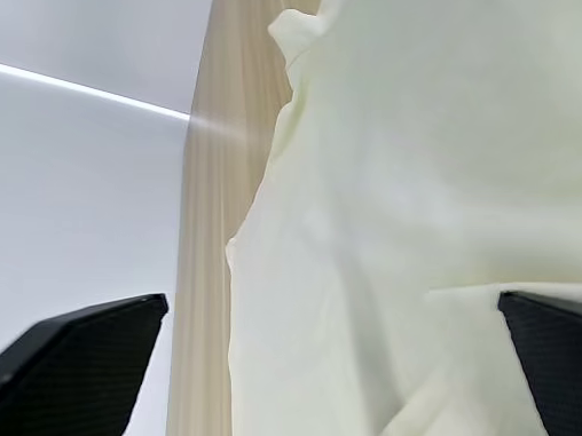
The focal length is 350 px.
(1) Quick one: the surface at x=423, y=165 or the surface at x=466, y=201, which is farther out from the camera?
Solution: surface at x=423, y=165
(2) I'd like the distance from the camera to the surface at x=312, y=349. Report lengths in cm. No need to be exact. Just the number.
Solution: 20
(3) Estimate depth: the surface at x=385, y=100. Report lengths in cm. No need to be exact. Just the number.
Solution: 18
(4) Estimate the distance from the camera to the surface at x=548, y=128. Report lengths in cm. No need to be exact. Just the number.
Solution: 10
